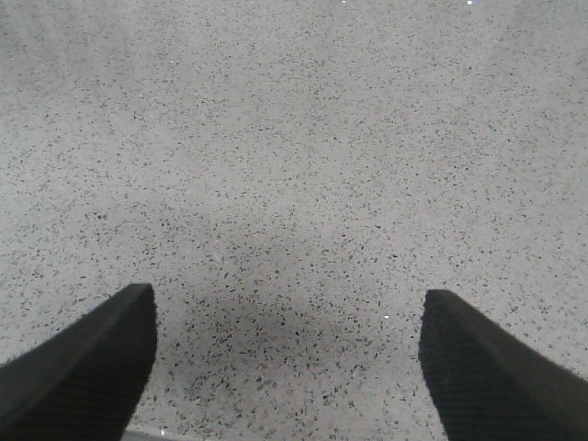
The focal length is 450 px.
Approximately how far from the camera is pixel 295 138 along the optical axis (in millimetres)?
358

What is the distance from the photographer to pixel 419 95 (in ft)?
1.293

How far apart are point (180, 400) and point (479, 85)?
0.350 metres

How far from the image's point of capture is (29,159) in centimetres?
32.9

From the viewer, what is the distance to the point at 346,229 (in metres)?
0.314

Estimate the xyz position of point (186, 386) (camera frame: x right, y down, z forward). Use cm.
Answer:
(-5.8, 9.8, 25.2)

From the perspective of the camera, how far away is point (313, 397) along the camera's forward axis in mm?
254

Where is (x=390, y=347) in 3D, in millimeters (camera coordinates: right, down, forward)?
(59, 82, 271)

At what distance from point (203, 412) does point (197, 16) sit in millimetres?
351

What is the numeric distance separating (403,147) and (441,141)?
3.3 centimetres

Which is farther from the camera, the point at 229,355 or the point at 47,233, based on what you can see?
the point at 47,233

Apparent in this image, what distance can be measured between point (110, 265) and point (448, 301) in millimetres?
237

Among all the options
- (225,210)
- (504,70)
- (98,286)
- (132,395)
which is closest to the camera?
(132,395)

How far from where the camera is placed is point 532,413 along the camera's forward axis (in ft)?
0.229

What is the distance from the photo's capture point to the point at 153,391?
250 millimetres

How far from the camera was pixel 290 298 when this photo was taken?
28.4 cm

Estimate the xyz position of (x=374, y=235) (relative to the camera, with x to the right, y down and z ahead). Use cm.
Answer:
(5.8, 1.8, 31.3)

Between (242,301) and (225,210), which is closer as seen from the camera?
(242,301)

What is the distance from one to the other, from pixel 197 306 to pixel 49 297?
0.089 meters

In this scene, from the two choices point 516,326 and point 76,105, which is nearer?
point 516,326

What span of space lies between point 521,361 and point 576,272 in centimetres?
27.4

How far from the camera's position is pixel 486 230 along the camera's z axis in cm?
32.2

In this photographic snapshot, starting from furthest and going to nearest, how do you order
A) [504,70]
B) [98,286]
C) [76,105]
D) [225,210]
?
[504,70] → [76,105] → [225,210] → [98,286]
